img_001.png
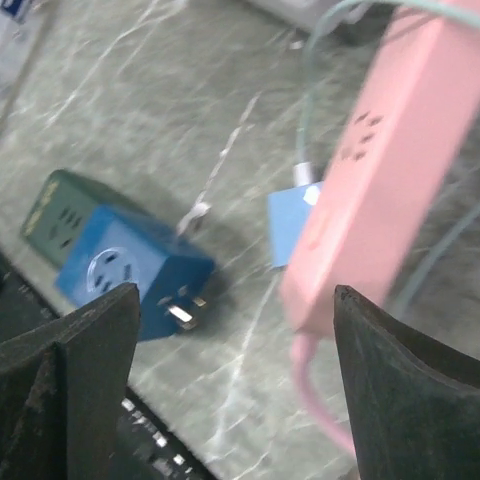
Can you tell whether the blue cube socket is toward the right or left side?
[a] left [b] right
[a] left
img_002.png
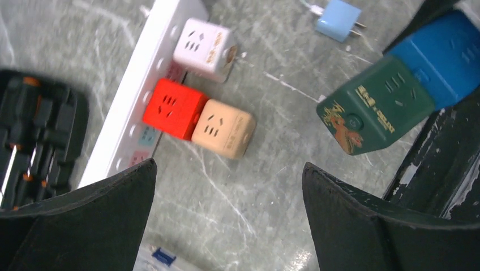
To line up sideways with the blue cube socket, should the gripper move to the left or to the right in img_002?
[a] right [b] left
[a] right
